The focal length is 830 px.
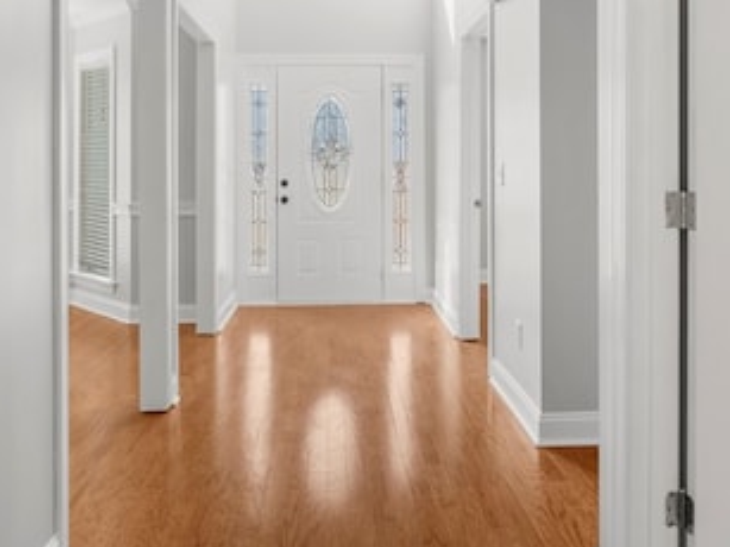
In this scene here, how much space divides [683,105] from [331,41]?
201 inches

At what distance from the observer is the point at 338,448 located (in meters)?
3.61

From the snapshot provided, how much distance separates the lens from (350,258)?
7.07 meters

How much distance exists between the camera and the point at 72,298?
280 inches

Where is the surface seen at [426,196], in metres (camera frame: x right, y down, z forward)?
(0.52, -0.67, 7.03)

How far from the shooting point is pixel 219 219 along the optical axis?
598 cm

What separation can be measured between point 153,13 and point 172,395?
6.18 feet

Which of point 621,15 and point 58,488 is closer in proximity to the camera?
point 621,15

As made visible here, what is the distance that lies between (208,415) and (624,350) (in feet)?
8.11

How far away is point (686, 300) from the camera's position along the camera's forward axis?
2093 millimetres

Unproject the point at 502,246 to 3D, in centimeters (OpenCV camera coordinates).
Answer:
(72, -15, 437)

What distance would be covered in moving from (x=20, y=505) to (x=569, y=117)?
8.43 ft

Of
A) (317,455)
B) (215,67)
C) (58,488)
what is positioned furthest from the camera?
(215,67)

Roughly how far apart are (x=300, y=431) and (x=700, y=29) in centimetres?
253

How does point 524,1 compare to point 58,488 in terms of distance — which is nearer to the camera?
point 58,488

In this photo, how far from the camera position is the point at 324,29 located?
681 centimetres

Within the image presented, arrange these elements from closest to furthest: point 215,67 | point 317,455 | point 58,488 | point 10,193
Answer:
point 10,193 < point 58,488 < point 317,455 < point 215,67

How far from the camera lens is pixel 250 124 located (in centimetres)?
687

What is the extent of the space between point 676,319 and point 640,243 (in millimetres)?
208

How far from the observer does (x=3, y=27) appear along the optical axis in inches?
76.5

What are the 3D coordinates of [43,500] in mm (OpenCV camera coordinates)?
(-892, 622, 2384)

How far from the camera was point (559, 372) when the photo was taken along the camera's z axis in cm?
368

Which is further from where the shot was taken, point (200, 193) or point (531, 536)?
point (200, 193)
